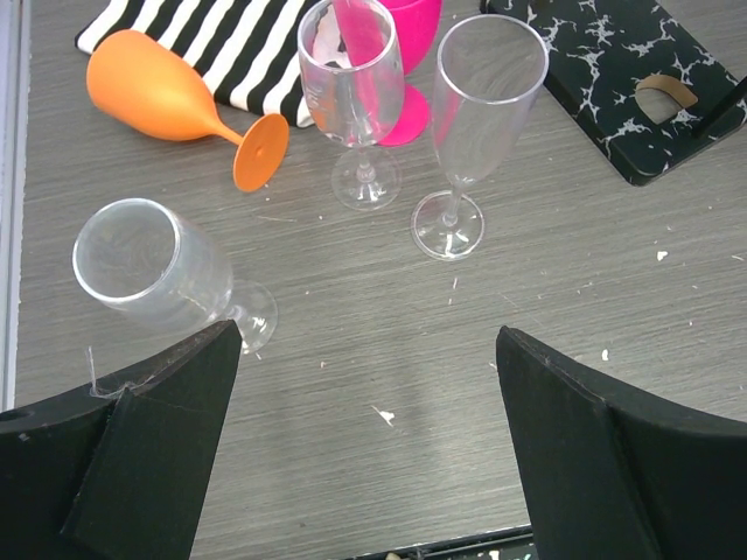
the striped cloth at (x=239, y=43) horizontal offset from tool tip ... left by 14 cm
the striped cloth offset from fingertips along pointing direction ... 42 cm
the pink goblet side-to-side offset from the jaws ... right by 3 cm
